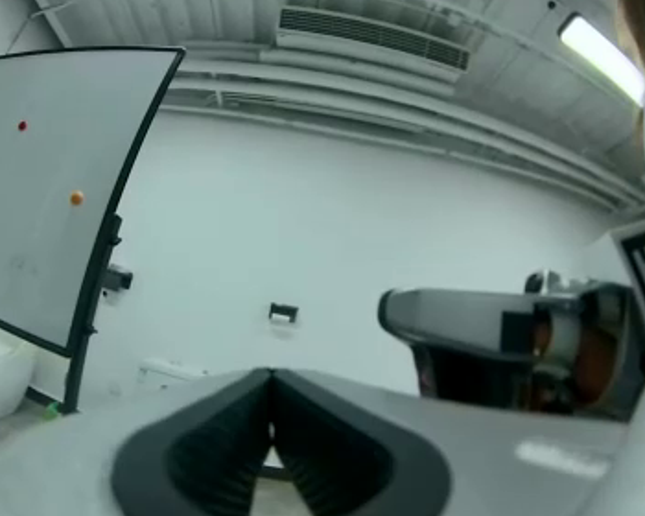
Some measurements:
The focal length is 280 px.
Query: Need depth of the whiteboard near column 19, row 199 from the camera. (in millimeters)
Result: 413 mm.
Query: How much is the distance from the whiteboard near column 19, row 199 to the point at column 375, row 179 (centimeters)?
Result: 200.3 cm.
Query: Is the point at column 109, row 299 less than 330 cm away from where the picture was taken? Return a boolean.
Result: True
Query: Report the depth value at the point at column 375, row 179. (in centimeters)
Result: 201.4 cm.
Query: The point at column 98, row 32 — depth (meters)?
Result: 1.288 m.
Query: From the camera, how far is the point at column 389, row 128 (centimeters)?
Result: 209.4 cm.
